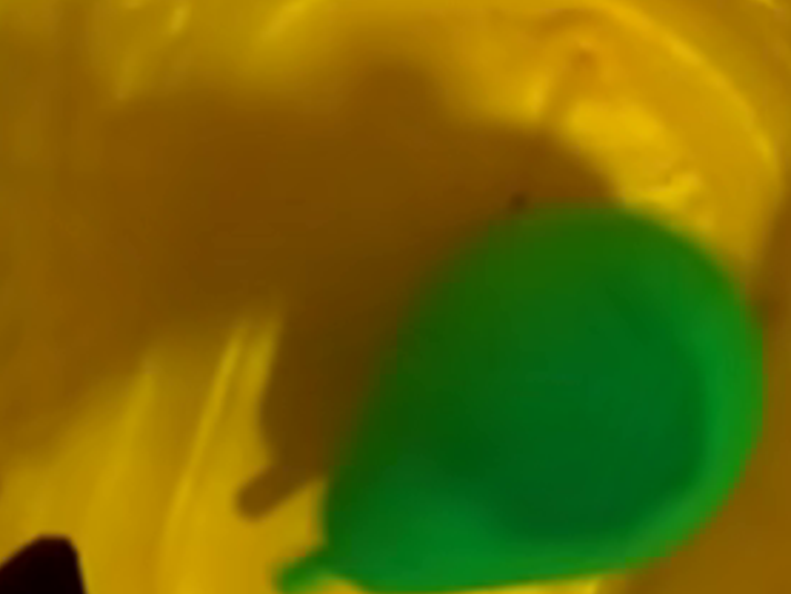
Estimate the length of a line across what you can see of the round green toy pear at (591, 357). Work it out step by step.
Physical size ≈ 7.9 cm
Edge pixels: (479, 587), (658, 223)
Apparent size = √((658 - 479)² + (587 - 223)²) = 406 px
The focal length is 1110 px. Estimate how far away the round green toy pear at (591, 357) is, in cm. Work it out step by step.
Depth = focal length · physical size / apparent size = 1110 · 7.9 / 406 = 21.6 cm
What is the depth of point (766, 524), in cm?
23.2
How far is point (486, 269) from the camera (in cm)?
21.3
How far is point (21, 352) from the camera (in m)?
0.177
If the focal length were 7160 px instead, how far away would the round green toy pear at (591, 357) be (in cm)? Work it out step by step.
Depth = focal length · physical size / apparent size = 7160 · 7.9 / 406 = 139.3 cm
